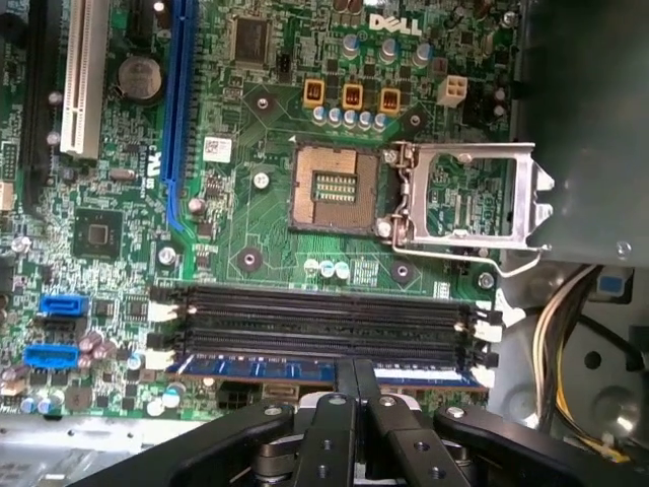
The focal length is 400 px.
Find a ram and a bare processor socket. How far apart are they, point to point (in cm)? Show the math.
Ram: pixel (255, 371), depth ≈ 16.8 cm
Bare processor socket: pixel (336, 188), depth ≈ 19.4 cm
Gap across the image ≈ 8.8 cm
Depth gap = 19.4 - 16.8 = 2.6 cm
Distance = √(gap across the image² + depth gap²) = √(8.8² + 2.6²) = 9.2 cm
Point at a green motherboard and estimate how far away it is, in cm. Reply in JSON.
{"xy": [263, 219], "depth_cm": 19.3}
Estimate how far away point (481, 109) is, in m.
0.199
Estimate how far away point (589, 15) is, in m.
0.163
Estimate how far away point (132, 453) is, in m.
0.192
